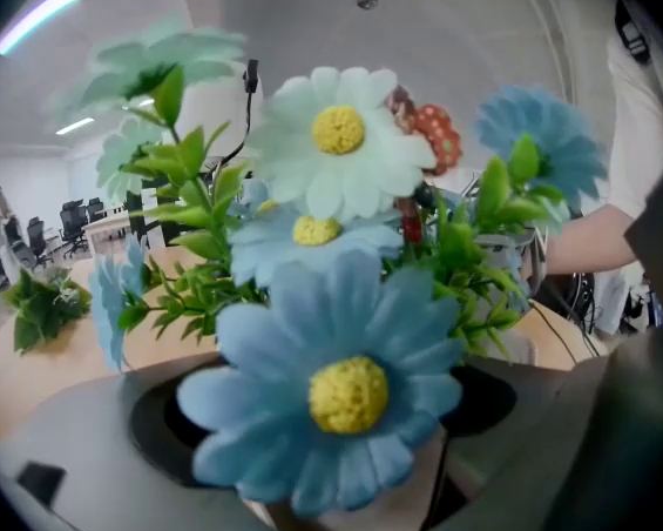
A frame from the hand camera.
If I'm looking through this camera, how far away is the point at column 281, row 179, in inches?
Looking through the camera, the point at column 281, row 179 is about 4.0 in away.
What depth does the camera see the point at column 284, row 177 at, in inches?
Seen from the camera, the point at column 284, row 177 lies at a depth of 4.0 in.
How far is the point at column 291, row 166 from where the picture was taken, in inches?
In this image, the depth of the point at column 291, row 166 is roughly 4.0 in.
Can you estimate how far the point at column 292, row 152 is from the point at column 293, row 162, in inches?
Taking depth into account, the point at column 293, row 162 and the point at column 292, row 152 are 0.3 in apart.
